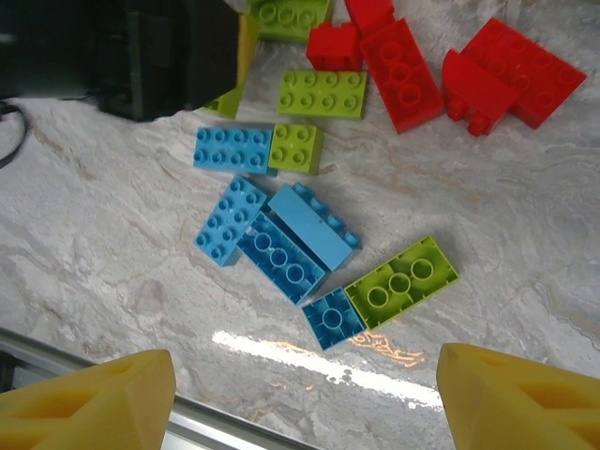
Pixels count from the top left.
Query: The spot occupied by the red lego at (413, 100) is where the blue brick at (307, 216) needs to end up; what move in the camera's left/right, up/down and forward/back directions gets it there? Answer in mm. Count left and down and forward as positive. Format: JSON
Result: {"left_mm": -68, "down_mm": -73, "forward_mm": -5}
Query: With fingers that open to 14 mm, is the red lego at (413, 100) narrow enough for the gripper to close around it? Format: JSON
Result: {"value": false}
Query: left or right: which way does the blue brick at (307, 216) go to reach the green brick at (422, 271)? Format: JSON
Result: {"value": "right"}
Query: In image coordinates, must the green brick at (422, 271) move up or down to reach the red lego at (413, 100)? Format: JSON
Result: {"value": "up"}
